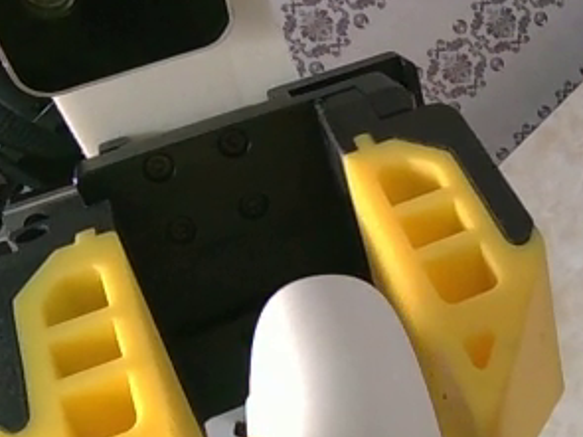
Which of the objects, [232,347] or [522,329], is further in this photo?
[232,347]

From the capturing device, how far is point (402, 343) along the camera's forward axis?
0.09 metres

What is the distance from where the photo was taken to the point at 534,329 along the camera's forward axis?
0.12m

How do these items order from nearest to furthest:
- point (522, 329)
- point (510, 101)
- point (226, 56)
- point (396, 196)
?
point (522, 329), point (396, 196), point (226, 56), point (510, 101)

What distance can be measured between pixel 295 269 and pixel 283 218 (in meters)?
0.01

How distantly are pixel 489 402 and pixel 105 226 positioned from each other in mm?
79

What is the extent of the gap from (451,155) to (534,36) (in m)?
0.65

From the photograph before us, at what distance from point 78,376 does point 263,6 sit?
8.4 centimetres

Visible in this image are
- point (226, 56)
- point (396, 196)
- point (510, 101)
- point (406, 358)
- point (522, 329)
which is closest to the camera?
point (406, 358)

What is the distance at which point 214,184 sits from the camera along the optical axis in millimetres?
168

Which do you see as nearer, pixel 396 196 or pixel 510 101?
pixel 396 196

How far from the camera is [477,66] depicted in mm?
747

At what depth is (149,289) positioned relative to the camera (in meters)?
0.17

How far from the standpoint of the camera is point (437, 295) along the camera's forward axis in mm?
124

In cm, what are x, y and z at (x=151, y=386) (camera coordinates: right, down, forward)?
(-2.1, 2.5, 12.0)

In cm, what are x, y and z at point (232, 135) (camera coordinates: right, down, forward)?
(-1.2, -1.7, 16.5)

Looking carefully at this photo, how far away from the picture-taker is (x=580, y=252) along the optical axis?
22.83 inches

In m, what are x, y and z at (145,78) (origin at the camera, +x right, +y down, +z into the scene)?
(-0.030, -0.029, 0.164)

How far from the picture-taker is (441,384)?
11.2 centimetres

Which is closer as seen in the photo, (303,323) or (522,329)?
(303,323)

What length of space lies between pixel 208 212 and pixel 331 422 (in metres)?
0.09

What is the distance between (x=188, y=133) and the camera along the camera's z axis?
0.546 feet

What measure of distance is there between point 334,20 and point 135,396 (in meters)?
0.63
